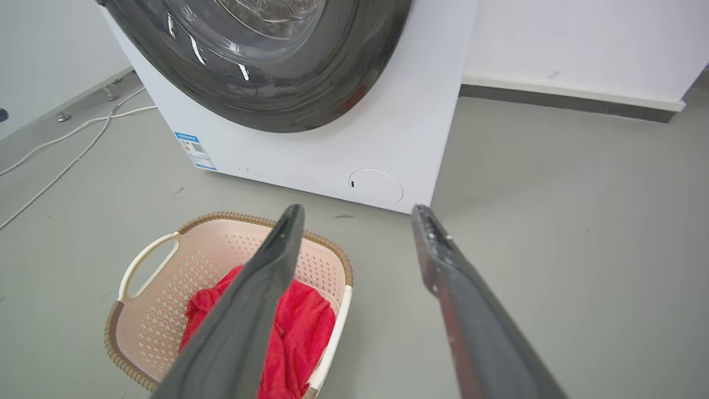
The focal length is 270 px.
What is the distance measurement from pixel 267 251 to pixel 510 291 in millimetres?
539

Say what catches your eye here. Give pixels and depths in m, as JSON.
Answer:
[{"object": "dark baseboard", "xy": [554, 99], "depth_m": 0.873}, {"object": "basket", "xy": [221, 244], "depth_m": 0.498}]

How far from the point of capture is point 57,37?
896 mm

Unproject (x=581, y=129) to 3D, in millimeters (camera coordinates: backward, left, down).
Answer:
(-807, -696, -206)

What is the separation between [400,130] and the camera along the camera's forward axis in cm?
44.7

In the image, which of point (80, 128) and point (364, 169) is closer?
point (364, 169)

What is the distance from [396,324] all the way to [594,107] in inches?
37.25

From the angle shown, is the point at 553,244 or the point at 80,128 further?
the point at 80,128

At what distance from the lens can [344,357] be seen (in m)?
0.443

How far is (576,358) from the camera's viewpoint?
16.28 inches

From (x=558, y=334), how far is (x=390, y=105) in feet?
1.534

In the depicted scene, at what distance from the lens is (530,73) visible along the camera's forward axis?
84.4 centimetres

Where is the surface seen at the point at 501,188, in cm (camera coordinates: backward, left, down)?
(-67.2, -36.9, -2.3)

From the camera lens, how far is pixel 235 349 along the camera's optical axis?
67 mm

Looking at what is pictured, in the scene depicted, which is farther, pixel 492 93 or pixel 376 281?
pixel 492 93

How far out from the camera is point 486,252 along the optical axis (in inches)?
21.84

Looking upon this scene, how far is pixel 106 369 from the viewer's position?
443 millimetres

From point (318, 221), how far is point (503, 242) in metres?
0.402
